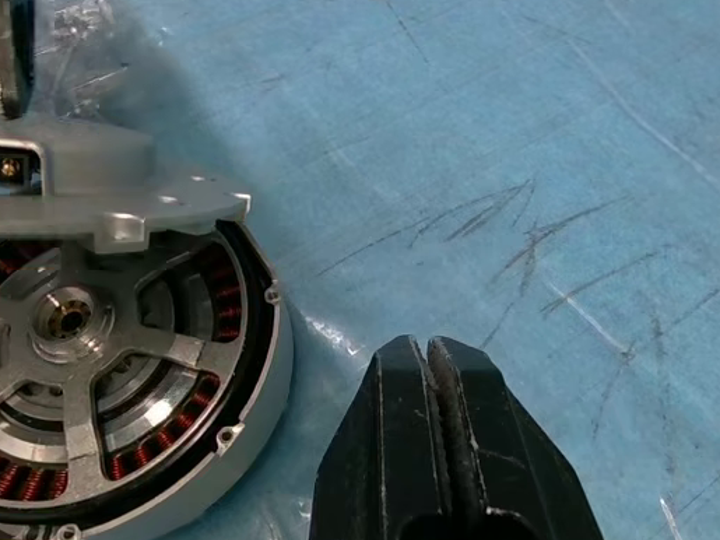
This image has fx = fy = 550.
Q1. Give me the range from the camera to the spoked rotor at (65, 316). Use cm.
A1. 12.3 cm

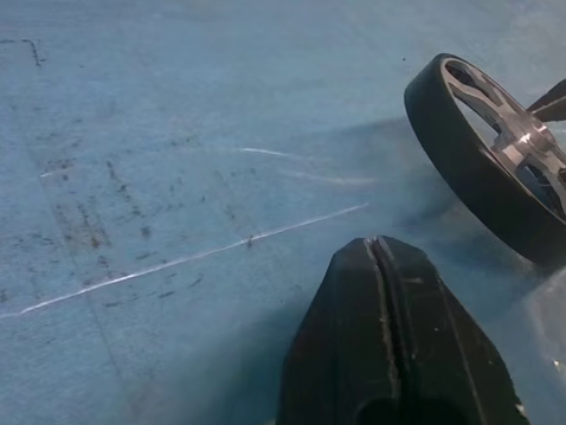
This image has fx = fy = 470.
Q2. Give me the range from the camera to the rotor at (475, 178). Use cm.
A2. 12.4 cm

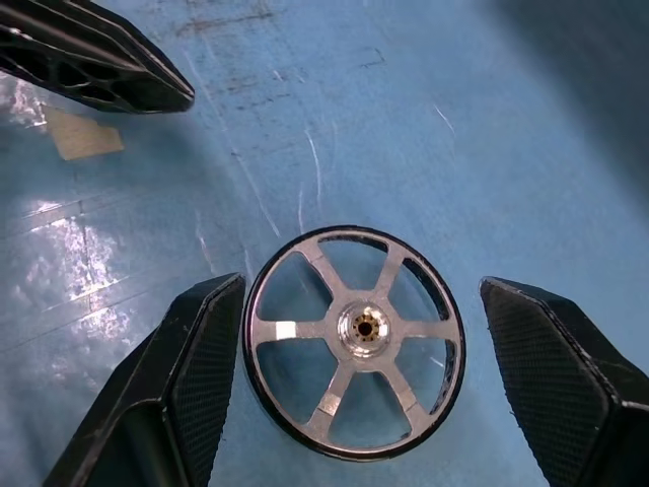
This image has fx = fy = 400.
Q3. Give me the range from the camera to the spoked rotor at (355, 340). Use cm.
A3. 13.7 cm

